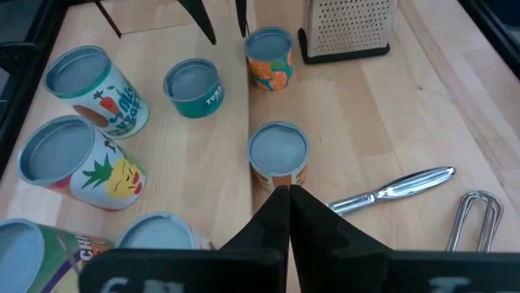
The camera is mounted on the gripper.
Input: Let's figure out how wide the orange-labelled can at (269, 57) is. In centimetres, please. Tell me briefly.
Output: Edge to edge, the orange-labelled can at (269, 57) spans 5.7 cm.
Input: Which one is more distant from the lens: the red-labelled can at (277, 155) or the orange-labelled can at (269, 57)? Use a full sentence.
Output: Of the pair the red-labelled can at (277, 155) and the orange-labelled can at (269, 57), the one farther out is the orange-labelled can.
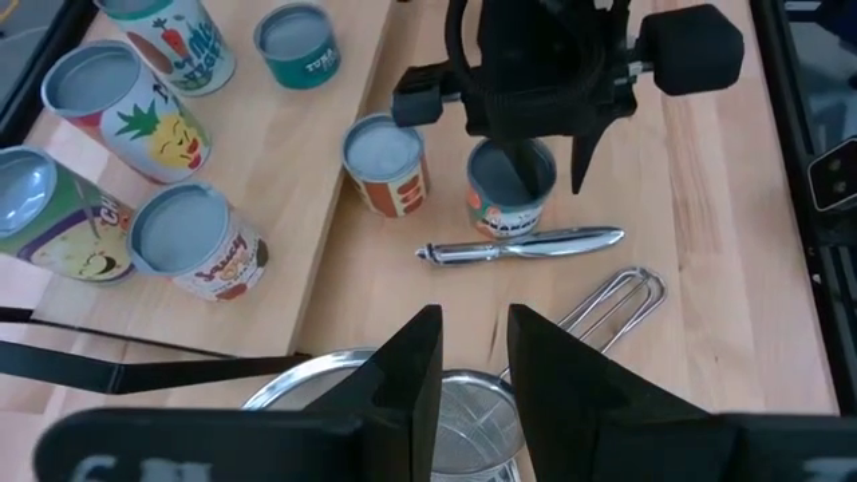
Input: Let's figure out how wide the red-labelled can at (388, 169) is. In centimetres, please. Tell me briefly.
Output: Edge to edge, the red-labelled can at (388, 169) spans 5.9 cm.
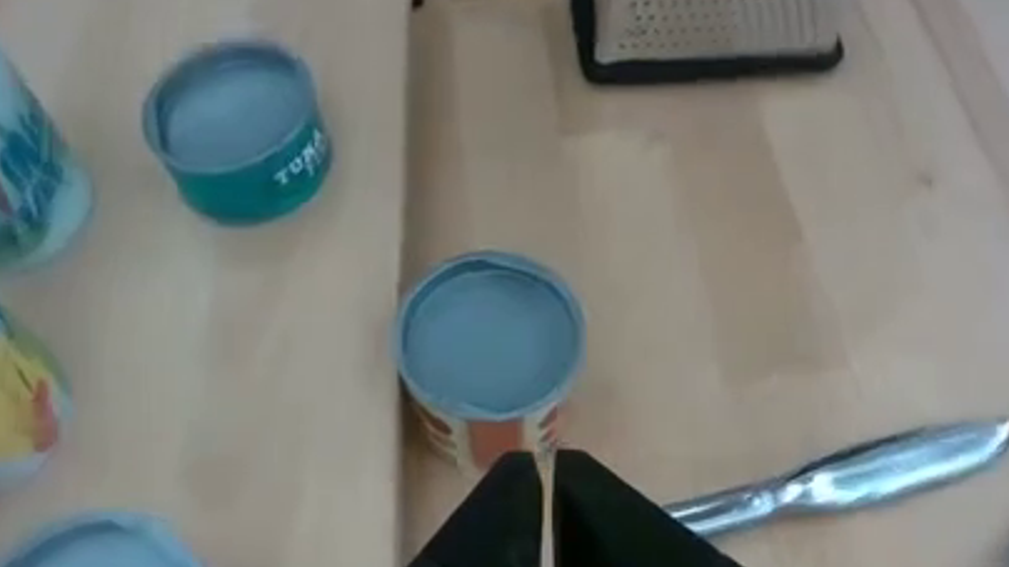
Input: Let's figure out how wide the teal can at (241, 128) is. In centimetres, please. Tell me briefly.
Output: Edge to edge, the teal can at (241, 128) spans 6.2 cm.
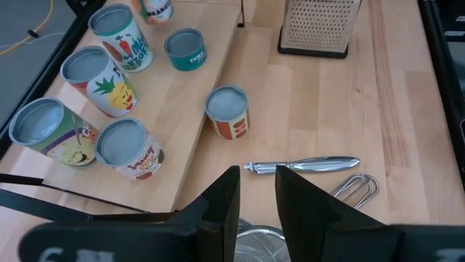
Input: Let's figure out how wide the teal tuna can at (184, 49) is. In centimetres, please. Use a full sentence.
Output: Edge to edge, the teal tuna can at (184, 49) spans 6.1 cm.
